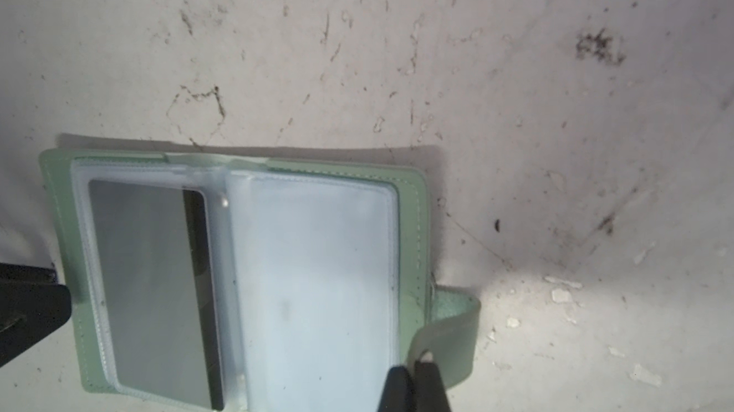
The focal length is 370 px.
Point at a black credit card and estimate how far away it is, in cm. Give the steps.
Position in the image: (143, 287)
Opposite edges: (145, 185), (166, 398)
Apparent size = sqrt((166 - 145)^2 + (398 - 185)^2) = 214 px
Physical size: about 9.1 cm
Depth = focal length * physical size / apparent size = 370 * 9.1 / 214 = 15.7 cm
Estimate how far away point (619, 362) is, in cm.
12.1
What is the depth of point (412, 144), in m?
0.122
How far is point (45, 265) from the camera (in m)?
0.173
